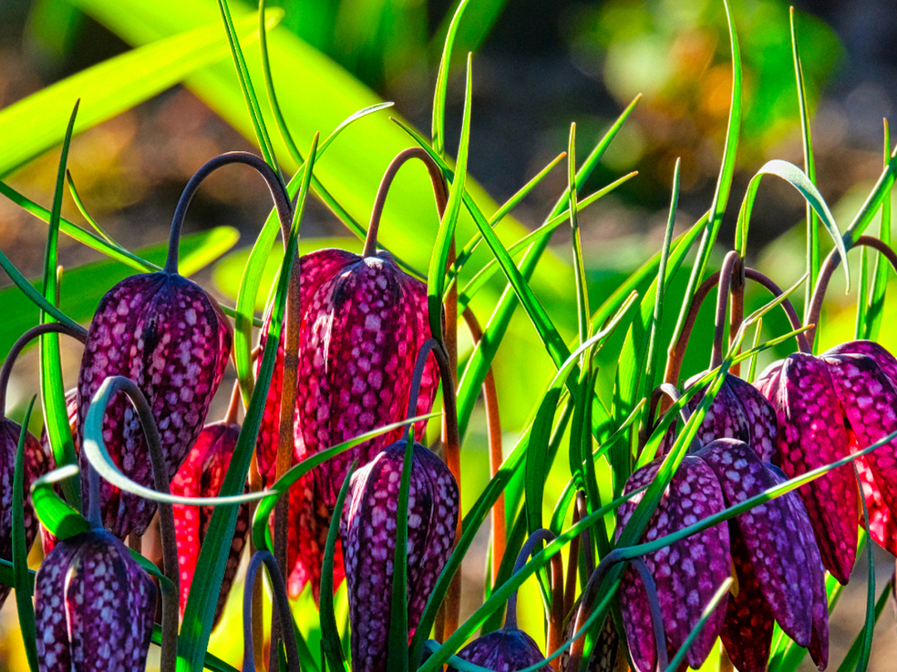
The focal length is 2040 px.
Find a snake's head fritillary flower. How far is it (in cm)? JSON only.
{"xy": [90, 652], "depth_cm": 25.4}
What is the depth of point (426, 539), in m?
0.275
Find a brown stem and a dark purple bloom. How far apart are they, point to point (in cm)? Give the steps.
Brown stem: pixel (494, 451), depth ~ 30.8 cm
Dark purple bloom: pixel (347, 373), depth ~ 27.7 cm
Offset in the image plane ~ 2.3 cm
Depth offset = 30.8 - 27.7 = 3.1 cm
Total distance = sqrt(offset in the image plane**2 + depth offset**2) = sqrt(2.3**2 + 3.1**2) = 3.9 cm
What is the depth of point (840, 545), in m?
0.278
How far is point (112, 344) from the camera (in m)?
0.270
